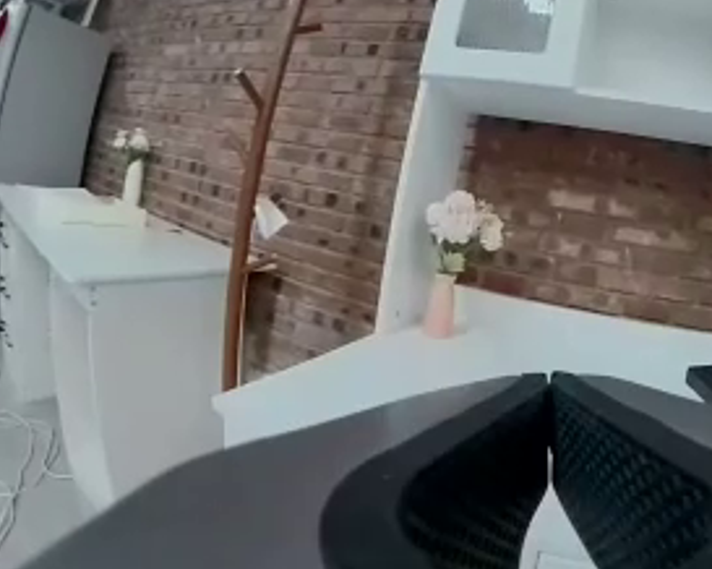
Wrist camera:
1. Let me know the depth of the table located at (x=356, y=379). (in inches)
25.2 inches
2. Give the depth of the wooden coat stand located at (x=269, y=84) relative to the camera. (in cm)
75.9 centimeters
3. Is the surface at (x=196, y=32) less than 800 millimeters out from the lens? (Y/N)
N
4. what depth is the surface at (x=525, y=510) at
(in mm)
102 millimeters
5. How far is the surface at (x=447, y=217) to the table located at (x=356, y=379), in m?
0.308 meters
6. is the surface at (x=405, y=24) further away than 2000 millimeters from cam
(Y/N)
N
